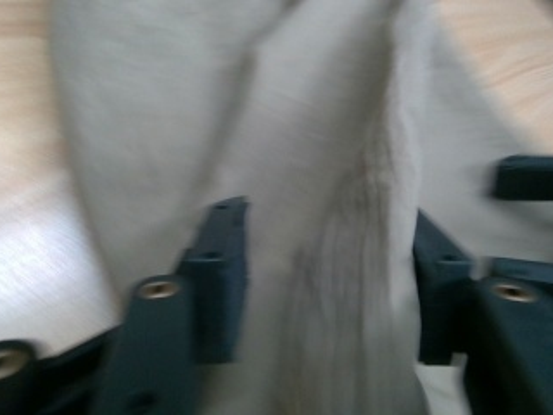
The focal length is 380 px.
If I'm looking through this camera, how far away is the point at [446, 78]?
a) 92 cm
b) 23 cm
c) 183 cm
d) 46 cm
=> b
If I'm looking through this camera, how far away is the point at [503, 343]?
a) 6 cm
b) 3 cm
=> a
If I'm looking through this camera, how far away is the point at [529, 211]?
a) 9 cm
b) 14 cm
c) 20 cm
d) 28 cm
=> c
